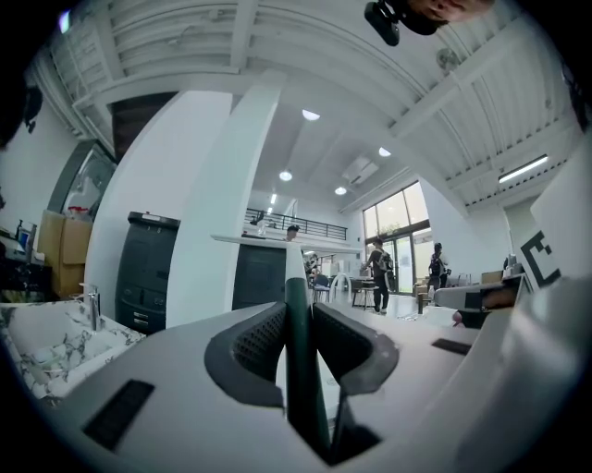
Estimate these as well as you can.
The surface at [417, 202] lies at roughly 4.18 m from the camera.
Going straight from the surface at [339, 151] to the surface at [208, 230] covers 5.40 m.
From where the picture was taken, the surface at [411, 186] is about 4.44 m away.
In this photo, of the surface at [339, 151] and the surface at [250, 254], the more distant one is the surface at [339, 151].
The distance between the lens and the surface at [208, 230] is 0.44 m.
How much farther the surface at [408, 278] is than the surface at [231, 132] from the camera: 3.71 m.
